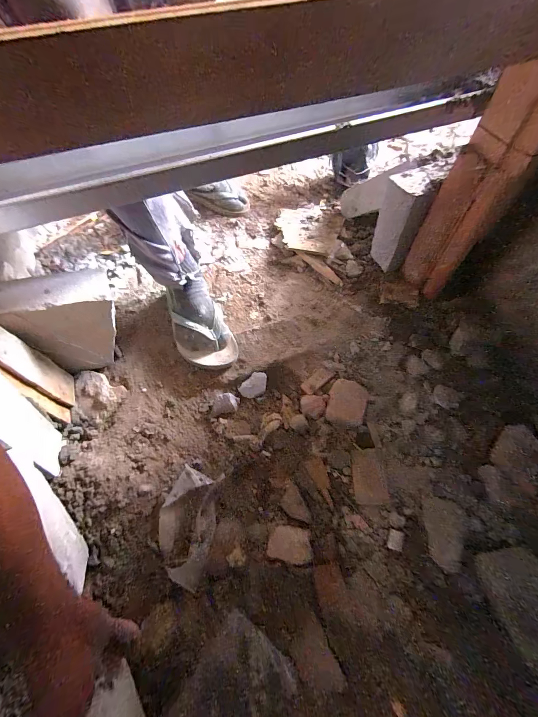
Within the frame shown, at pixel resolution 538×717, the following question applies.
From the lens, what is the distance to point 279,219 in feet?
2.87

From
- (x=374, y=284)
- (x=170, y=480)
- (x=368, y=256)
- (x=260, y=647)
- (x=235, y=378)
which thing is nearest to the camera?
(x=260, y=647)

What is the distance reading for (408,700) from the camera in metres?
0.40

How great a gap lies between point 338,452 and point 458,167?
528mm

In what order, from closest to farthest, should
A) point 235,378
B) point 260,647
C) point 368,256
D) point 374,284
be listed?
point 260,647 → point 235,378 → point 374,284 → point 368,256

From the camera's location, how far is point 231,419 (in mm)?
586

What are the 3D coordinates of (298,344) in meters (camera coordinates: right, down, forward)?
(0.064, -0.031, 0.659)

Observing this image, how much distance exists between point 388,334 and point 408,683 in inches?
21.89

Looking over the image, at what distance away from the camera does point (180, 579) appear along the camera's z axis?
464 mm

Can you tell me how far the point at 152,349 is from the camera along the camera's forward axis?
25.65 inches

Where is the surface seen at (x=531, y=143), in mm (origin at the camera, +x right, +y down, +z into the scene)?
(352, -290, 411)

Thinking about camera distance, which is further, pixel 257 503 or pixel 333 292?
pixel 333 292

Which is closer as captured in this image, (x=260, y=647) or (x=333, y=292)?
(x=260, y=647)

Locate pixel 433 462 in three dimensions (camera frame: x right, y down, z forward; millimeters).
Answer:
(298, 189, 552)

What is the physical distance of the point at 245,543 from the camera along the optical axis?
0.49 metres

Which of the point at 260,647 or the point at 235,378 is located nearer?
the point at 260,647

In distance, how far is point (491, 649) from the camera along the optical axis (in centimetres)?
40.2

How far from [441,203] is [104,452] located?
2.465ft

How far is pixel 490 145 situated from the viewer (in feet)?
1.49

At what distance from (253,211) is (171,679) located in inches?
39.95

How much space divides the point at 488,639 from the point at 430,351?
0.46 meters

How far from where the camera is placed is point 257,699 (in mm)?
406

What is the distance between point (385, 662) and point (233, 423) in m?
0.41
